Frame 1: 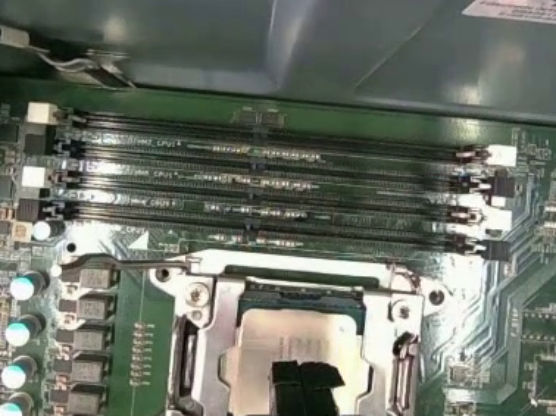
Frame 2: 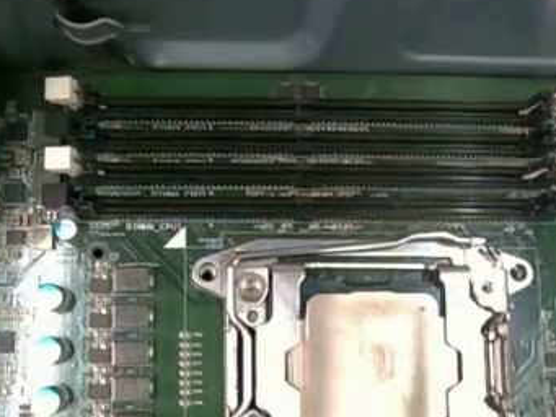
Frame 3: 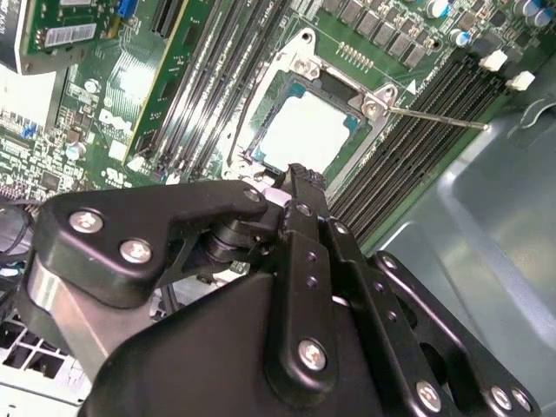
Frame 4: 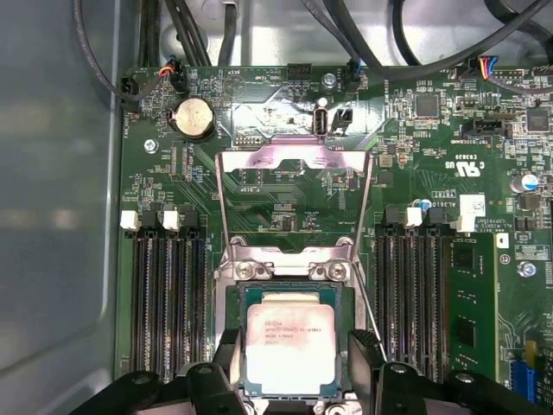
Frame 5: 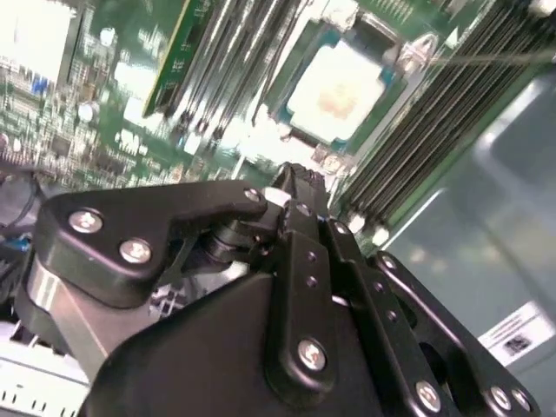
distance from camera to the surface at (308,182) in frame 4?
17.9 centimeters
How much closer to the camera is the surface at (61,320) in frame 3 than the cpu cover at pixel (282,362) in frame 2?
11.4 centimeters
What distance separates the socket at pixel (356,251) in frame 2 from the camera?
19.4 centimeters
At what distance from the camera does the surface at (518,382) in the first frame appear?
20.9 centimeters
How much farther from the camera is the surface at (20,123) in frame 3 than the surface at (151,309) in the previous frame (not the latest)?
3.5 centimeters
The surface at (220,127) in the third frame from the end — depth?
20.7 centimeters
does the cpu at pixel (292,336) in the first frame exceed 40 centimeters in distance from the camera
No
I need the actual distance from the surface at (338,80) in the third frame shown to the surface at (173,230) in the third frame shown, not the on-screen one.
14.3 centimeters
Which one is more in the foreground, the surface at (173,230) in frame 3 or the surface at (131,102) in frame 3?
The surface at (173,230) in frame 3
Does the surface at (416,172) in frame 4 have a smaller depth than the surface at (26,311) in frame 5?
No
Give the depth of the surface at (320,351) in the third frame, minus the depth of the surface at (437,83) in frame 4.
-11.7 centimeters
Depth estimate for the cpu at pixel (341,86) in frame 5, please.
18.7 centimeters
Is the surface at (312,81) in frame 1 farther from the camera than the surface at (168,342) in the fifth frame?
Yes
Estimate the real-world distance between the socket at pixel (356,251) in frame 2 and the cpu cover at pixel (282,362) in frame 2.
4.0 centimeters
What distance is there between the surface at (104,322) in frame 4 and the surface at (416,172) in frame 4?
17.6 centimeters
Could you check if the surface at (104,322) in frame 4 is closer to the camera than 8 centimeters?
No
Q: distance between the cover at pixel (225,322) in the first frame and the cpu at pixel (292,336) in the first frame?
2.2 centimeters
